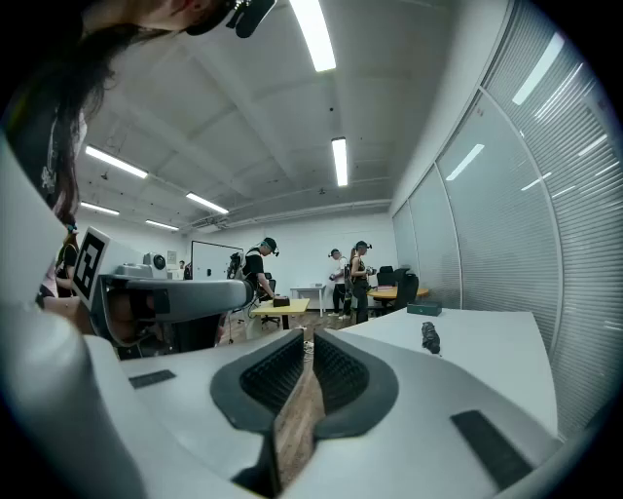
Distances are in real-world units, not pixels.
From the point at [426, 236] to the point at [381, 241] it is 1.6 meters.
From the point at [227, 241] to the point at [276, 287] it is 2.4 meters.
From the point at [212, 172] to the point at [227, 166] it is 0.4 meters.
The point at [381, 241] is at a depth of 3.4 meters.
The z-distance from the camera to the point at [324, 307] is 3.6 meters.
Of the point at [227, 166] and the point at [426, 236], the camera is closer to the point at [426, 236].
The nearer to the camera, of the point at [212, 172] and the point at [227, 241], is the point at [212, 172].
